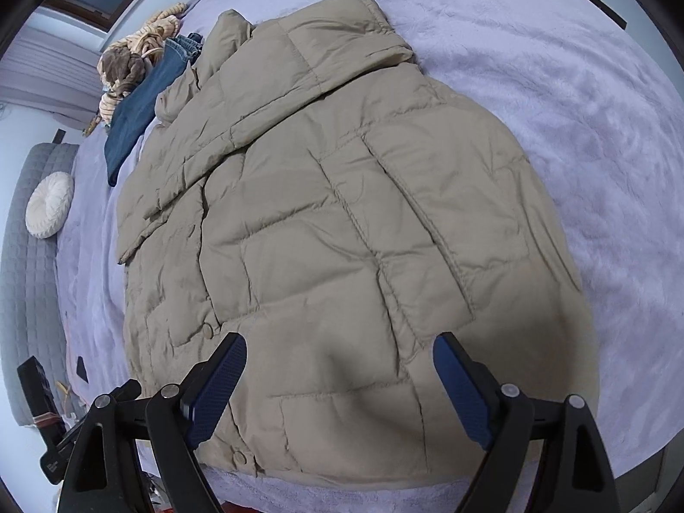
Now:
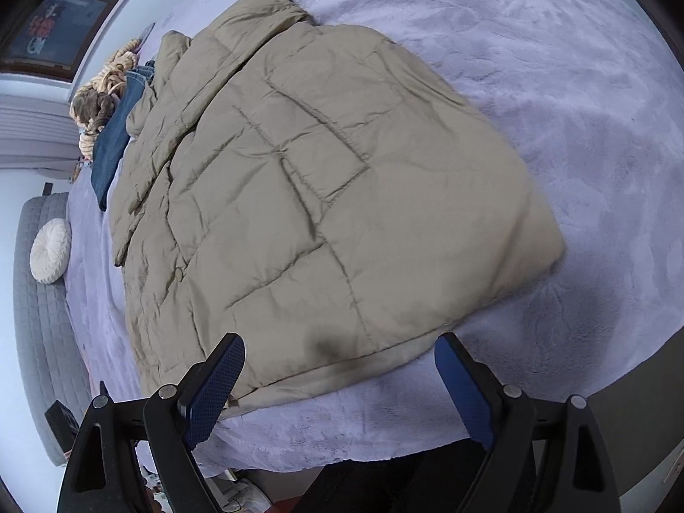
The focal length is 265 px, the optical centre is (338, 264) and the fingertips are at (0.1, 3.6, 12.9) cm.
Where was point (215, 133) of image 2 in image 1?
[281, 182]
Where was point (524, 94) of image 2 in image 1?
[618, 272]
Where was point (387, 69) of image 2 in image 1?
[520, 202]
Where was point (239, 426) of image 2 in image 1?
[256, 482]
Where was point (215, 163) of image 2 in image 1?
[279, 230]
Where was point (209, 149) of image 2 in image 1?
[270, 203]
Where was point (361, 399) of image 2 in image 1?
[397, 495]
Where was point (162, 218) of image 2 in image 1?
[191, 257]
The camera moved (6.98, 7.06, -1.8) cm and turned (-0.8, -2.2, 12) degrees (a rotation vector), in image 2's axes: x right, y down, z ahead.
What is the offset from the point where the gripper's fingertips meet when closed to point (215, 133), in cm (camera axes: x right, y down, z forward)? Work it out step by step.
Match in image 1: (281, 182)
Lens distortion: too large to triangulate
Estimated depth ≈ 21.9 cm
Right of the camera ≈ -12.1 cm
Down from the camera ≈ -13.0 cm
From the fingertips = (right, down, depth) - fingertips = (-12.1, -13.0, 21.9) - (0.1, 3.6, 12.9) = (-12.2, -16.6, 9.0) cm
Would closing now pinch that exact spot? no
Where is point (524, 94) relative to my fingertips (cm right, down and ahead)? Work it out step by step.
Match in image 1: (618, 272)
Lens distortion: too large to triangulate
Estimated depth ≈ 11.0 cm
Right of the camera ≈ 11.7 cm
Down from the camera ≈ -10.7 cm
From the fingertips = (right, down, depth) - fingertips = (11.7, -10.7, 11.0) - (0.1, 3.6, 12.9) = (11.6, -14.3, -1.9) cm
Would closing now pinch that exact spot? no
